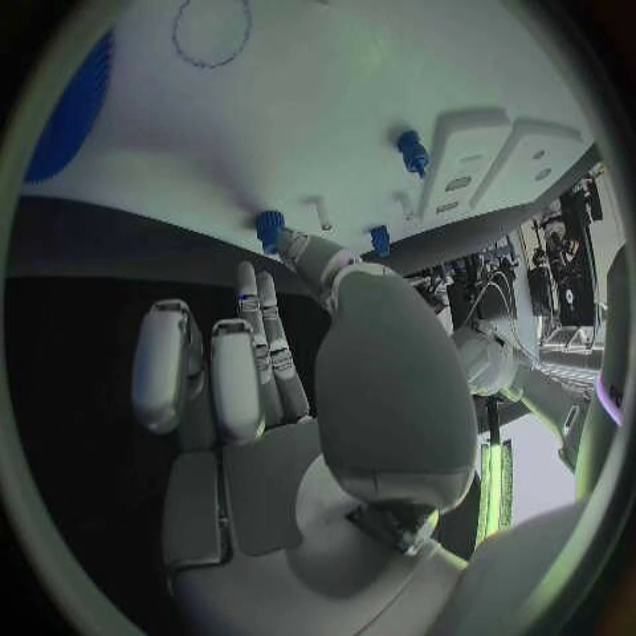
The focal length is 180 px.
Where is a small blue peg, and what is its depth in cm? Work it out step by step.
Pixel: (270, 227)
Edge pixels: (269, 211), (269, 253)
Apparent span = 253 - 211 = 42 px
Physical span ≈ 2.7 cm
Distance from the camera = focal length × physical span / apparent span = 180 × 2.7 / 42 = 11.6 cm
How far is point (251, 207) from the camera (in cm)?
11.1
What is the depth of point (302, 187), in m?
0.108
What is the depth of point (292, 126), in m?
0.065
